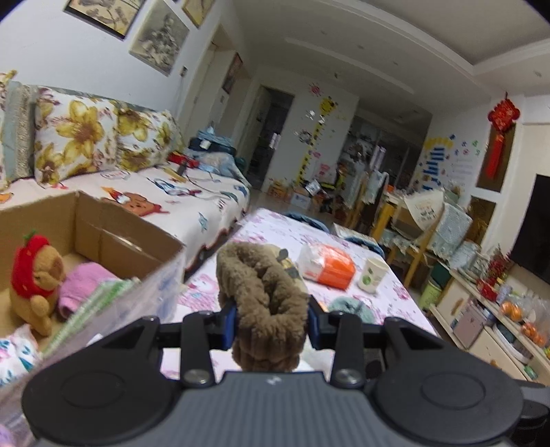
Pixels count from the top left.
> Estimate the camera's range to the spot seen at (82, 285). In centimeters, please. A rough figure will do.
21 cm
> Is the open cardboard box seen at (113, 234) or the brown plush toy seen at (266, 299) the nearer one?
The brown plush toy
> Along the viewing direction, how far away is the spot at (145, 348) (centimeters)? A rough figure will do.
7 cm
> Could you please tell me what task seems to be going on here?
The gripper seems to be moving soft toys between the table and the open box.
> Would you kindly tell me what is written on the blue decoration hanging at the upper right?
The decoration hanging at the upper right is actually red rather than blue, and I can't make out any writing on it.
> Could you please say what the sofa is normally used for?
It is normally used for sitting or relaxing on.
